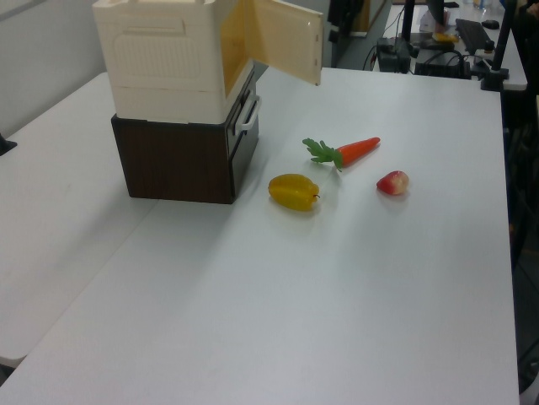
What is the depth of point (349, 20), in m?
1.10
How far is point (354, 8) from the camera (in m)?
1.08
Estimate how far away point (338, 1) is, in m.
0.99
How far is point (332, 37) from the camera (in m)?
1.07
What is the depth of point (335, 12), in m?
1.01
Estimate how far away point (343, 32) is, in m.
1.12
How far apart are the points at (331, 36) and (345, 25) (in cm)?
6.8
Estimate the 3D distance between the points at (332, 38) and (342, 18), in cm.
4.5
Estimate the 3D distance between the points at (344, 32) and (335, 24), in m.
0.10
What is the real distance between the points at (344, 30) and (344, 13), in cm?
8.5
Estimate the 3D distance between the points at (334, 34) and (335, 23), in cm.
3.3
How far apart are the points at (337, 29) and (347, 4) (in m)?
0.05
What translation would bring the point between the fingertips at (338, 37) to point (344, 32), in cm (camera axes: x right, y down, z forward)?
1.3, -1.7, 1.8
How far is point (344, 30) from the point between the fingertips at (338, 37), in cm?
2.9
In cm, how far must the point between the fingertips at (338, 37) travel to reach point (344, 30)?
2.9
